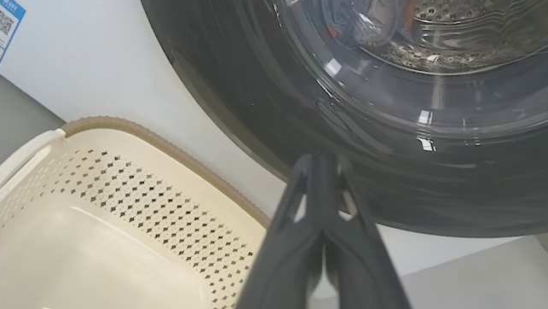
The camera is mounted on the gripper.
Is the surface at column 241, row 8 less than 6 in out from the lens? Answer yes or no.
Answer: No
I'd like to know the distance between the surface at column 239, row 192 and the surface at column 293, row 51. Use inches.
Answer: 7.4 in
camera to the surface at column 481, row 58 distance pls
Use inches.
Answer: 14.7 in
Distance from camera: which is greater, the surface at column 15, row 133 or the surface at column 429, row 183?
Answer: The surface at column 15, row 133
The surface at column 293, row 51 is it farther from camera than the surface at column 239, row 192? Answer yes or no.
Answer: No
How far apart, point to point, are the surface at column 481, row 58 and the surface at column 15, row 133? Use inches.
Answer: 20.0 in
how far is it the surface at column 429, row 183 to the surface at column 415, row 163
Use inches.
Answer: 0.9 in
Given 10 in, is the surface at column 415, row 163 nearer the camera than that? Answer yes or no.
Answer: No
